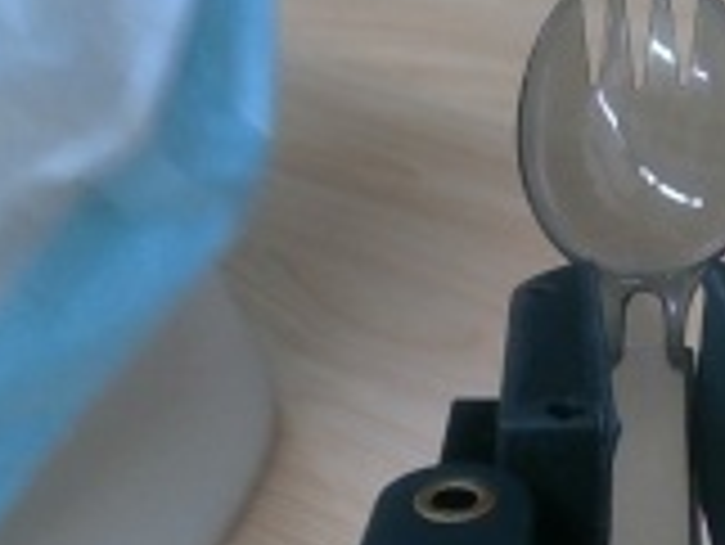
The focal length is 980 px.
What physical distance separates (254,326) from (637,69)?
0.834 ft

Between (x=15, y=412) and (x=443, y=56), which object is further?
(x=443, y=56)

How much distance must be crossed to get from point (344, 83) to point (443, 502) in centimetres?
38.7

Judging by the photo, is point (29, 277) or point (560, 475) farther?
point (29, 277)

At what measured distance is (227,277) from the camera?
0.38m

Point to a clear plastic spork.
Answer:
(641,150)

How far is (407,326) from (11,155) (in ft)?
0.61

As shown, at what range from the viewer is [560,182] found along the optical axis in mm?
112

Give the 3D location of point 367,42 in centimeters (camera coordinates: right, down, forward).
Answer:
(0.4, -10.6, 46.6)

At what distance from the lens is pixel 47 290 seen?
18.3 centimetres

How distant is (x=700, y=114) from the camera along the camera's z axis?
109mm

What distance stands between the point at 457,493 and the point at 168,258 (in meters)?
0.13

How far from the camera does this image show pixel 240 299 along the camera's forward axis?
365 millimetres

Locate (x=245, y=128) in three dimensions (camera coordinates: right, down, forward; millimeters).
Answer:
(-21, -27, 191)

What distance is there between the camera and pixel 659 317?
0.341 feet

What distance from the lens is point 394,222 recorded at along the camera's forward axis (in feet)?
1.22

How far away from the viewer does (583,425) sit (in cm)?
7.4

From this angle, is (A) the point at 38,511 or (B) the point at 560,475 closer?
(B) the point at 560,475
